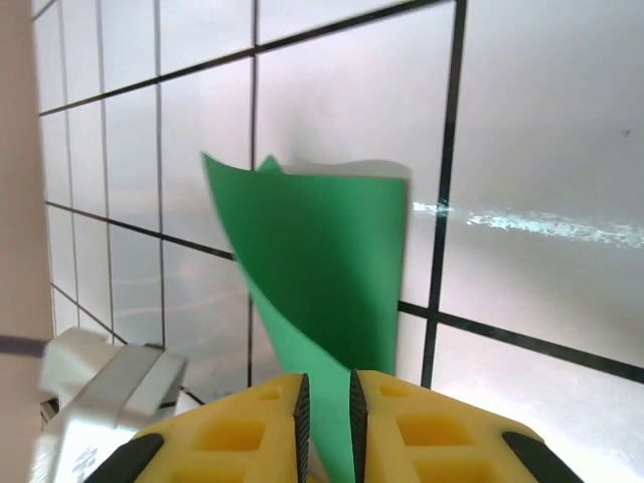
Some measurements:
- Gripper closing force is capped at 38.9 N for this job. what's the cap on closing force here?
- The closing force is capped at 38.9 N.
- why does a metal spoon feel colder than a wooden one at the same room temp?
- Metal conducts heat away from your hand faster than wood does.
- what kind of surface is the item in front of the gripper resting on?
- White surface with black grid lines
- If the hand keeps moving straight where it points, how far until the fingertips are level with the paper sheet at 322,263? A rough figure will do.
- 8 cm
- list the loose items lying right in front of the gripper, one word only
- paper
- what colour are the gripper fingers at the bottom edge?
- The gripper fingers are yellow with black tips.
